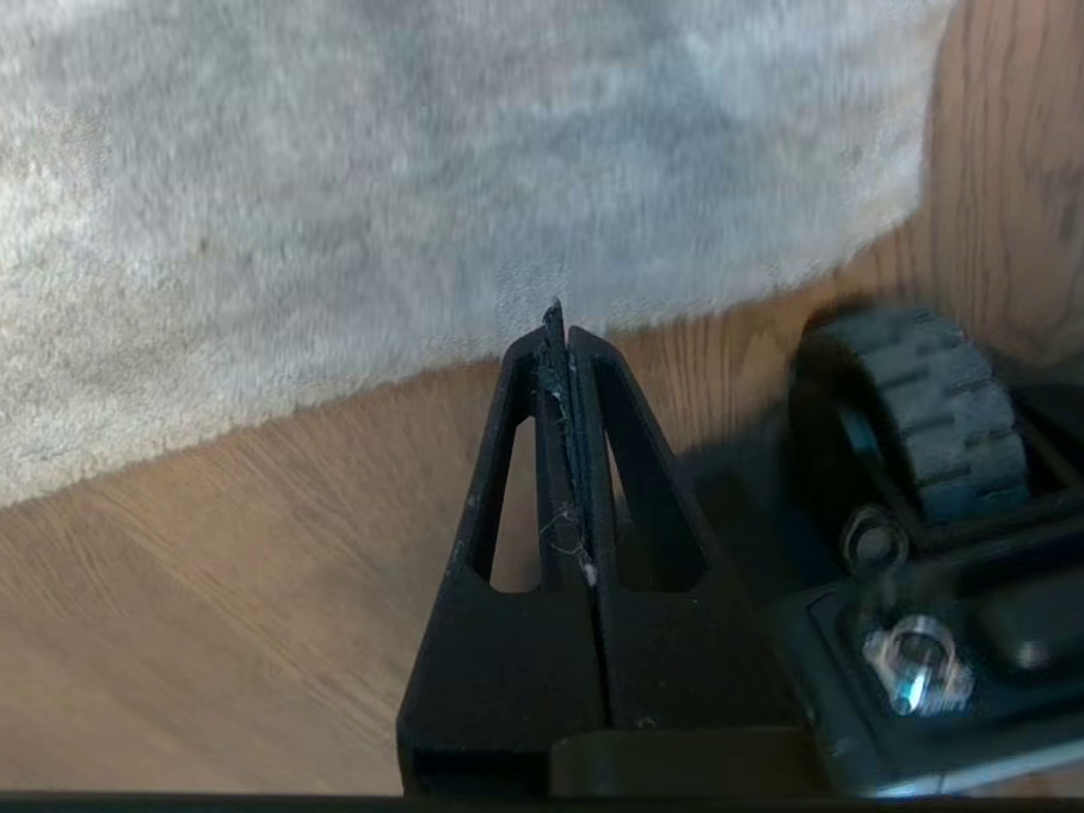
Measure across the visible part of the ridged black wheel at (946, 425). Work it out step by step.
Physical span ~ 12.8 cm
Edges: (804, 335), (1027, 477)
Apparent span = sqrt((1027 - 804)**2 + (477 - 335)**2) = 264 px
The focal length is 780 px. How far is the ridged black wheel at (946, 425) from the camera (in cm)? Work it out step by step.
Distance from the camera = focal length * physical span / apparent span = 780 * 12.8 / 264 = 37.8 cm
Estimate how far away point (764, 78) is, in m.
0.328
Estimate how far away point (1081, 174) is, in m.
0.410
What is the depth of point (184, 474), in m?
0.456
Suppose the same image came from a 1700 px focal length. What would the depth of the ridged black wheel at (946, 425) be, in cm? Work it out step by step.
Distance from the camera = focal length * physical span / apparent span = 1700 * 12.8 / 264 = 82.4 cm
